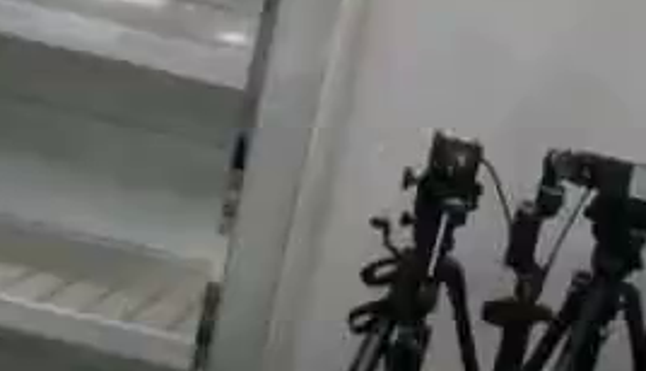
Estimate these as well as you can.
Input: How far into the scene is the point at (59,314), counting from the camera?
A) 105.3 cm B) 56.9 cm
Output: A) 105.3 cm
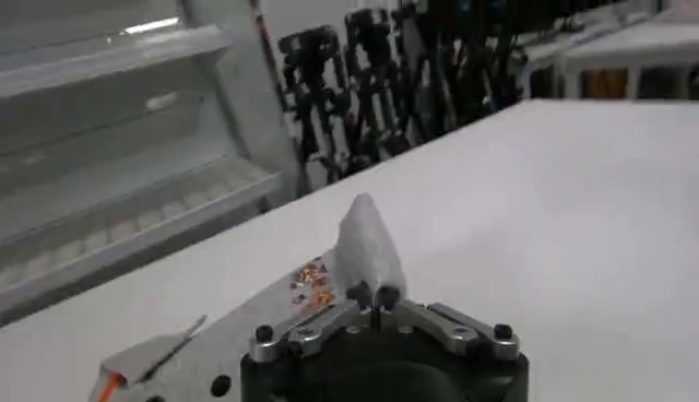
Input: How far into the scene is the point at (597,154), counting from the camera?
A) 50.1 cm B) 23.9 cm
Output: A) 50.1 cm
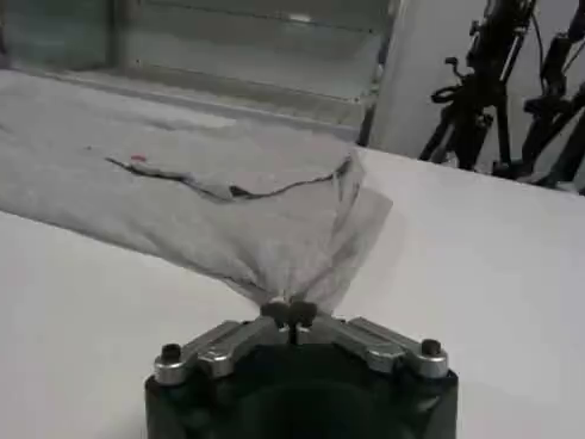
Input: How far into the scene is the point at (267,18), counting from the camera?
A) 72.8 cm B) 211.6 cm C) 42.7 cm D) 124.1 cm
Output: D) 124.1 cm
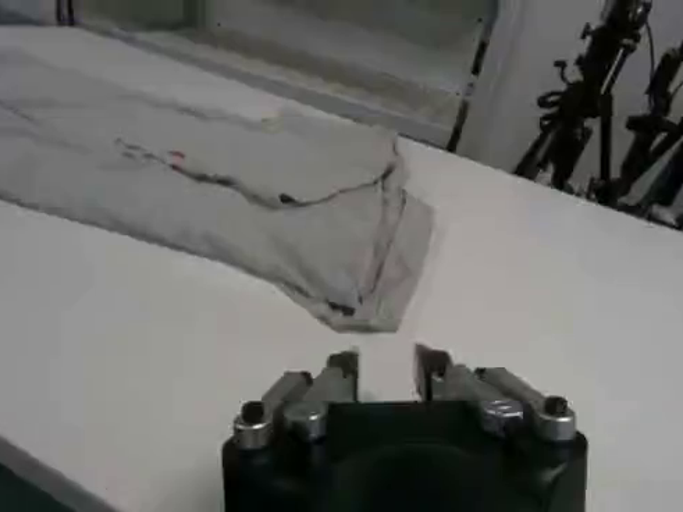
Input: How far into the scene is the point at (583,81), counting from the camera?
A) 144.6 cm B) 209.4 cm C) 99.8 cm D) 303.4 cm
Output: C) 99.8 cm
